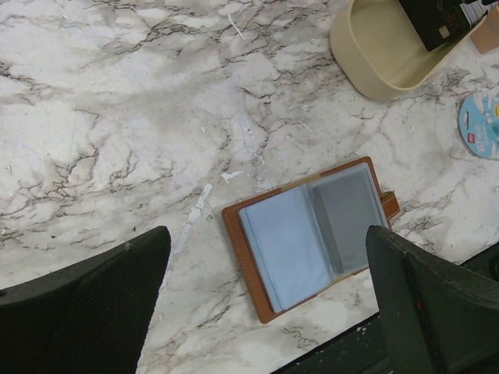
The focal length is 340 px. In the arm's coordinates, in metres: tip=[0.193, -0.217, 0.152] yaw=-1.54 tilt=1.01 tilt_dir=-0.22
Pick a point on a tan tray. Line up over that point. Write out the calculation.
Tan tray: at (387, 64)
Going straight down, the gripper lands at: (211, 227)
Offset right in the image: about 0.179 m
Offset up in the image: about 0.170 m
Image right, in the arm's axes = (cos(yaw), sin(yaw)) = (cos(-1.54), sin(-1.54)) = (0.031, -1.000)
Image up, in the arm's axes = (-sin(yaw), cos(yaw)) = (1.000, 0.031)
Move = offset right * image right + offset up * image up = 0.179 * (0.031, -1.000) + 0.170 * (1.000, 0.031) = (0.176, -0.174) m
Goal = tip + move = (0.193, -0.217) + (0.176, -0.174) = (0.369, -0.391) m
Length of the move = sqrt(0.176^2 + (-0.174)^2) = 0.247 m
Lined up already (within 0.02 m)? 0.247 >= 0.02, so no
